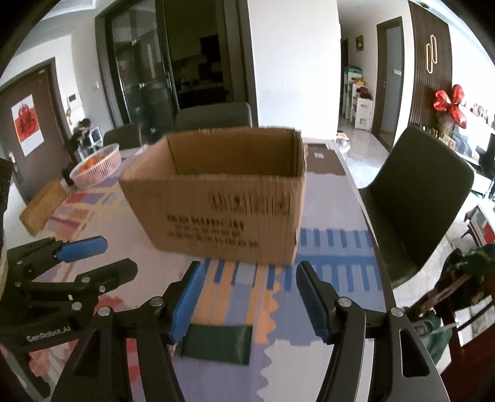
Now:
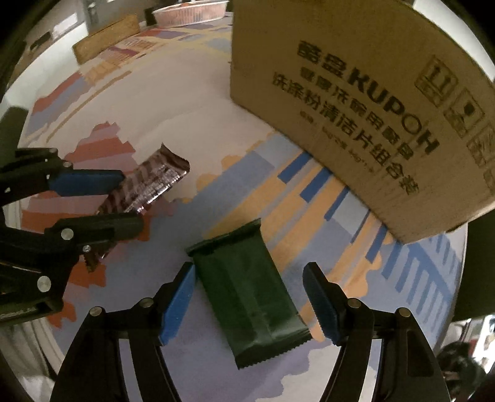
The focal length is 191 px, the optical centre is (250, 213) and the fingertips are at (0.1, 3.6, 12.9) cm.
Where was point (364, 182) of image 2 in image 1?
[239, 255]
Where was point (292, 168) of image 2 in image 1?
[204, 270]
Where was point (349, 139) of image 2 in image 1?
[214, 243]
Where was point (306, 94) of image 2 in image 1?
[184, 235]
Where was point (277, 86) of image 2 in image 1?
[171, 236]
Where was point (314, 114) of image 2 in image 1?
[194, 241]
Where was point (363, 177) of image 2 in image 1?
[235, 253]
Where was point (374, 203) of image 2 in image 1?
[253, 260]
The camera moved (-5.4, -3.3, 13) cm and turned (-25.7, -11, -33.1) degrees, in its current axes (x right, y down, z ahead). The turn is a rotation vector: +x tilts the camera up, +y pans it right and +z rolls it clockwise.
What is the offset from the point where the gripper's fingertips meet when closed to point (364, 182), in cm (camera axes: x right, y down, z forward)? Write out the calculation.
Same point in image 1: (239, 255)
Lens distortion: too large to triangulate
Depth ~ 13.1 cm
Right of the camera ~ 9.1 cm
Down from the camera ~ -2.4 cm
From the fingertips = (right, down, depth) - fingertips = (9.1, -2.4, 13.1) - (0.1, 3.6, 12.9) = (9.0, -6.0, 0.2) cm
Between the fingers? no
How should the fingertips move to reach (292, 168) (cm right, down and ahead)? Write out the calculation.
Same point in image 1: (204, 270)
Lens distortion: too large to triangulate
Depth ~ 15.6 cm
Right of the camera = (x - centre x) * depth / focal length = (292 - 250) * 15.6 / 191 = 3.4 cm
Down from the camera = (y - centre y) * depth / focal length = (168 - 213) * 15.6 / 191 = -3.7 cm
From the fingertips = (right, down, depth) - fingertips = (3.4, -3.7, 15.6) - (0.1, 3.6, 12.9) = (3.3, -7.3, 2.7) cm
Between the fingers? no
